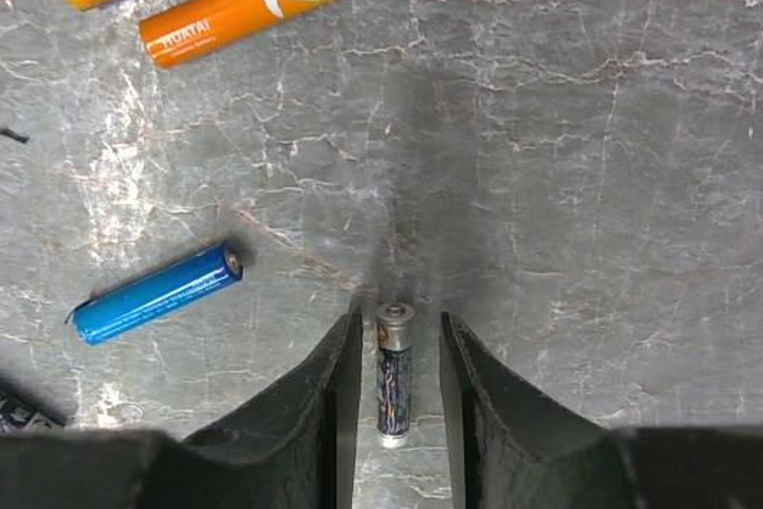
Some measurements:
Please estimate the real-world length of the blue battery at [124, 309], taking its longest visible dimension. Answer: 43 millimetres
